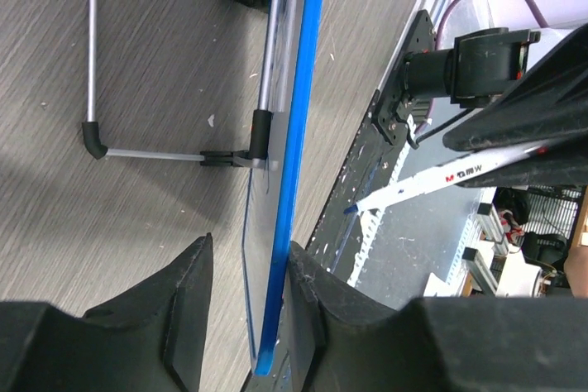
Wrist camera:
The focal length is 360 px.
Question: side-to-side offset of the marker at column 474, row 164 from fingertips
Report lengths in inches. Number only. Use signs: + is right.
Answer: 3.7

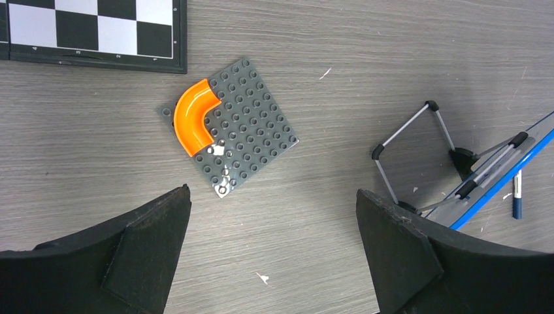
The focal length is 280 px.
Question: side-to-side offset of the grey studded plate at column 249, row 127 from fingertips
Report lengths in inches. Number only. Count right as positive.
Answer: -1.3

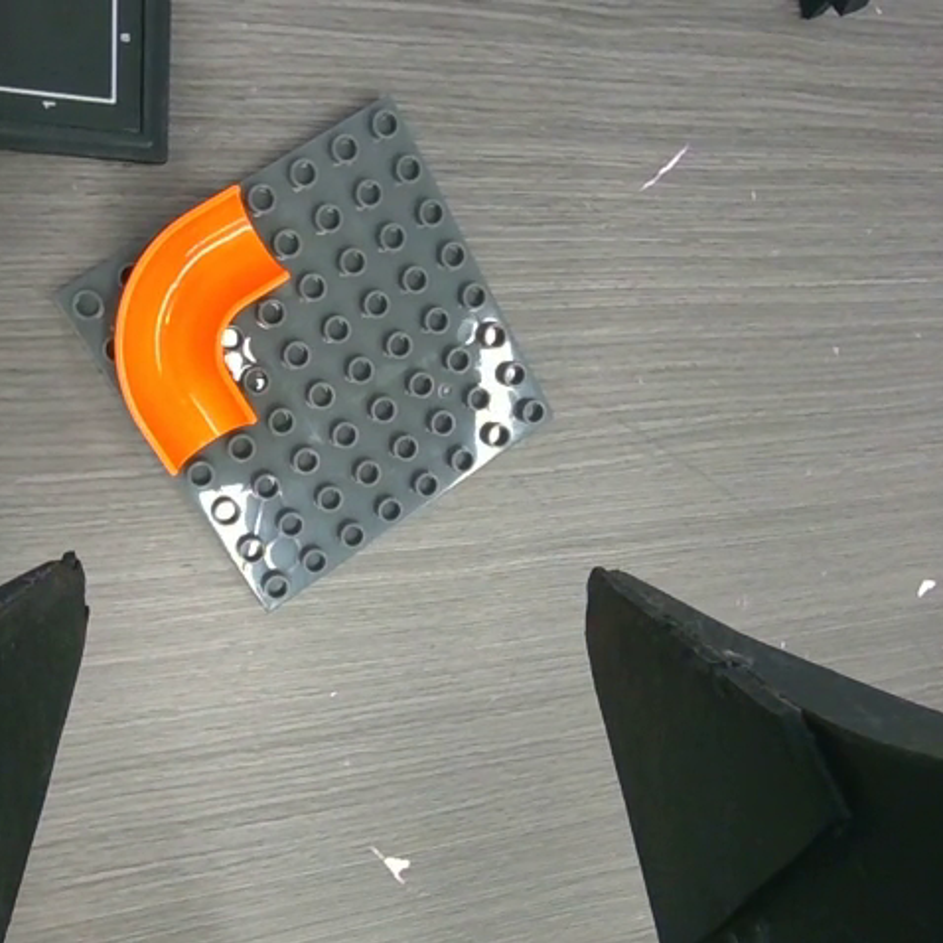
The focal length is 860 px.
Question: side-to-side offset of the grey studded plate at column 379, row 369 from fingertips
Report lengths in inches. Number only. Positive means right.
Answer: 0.6

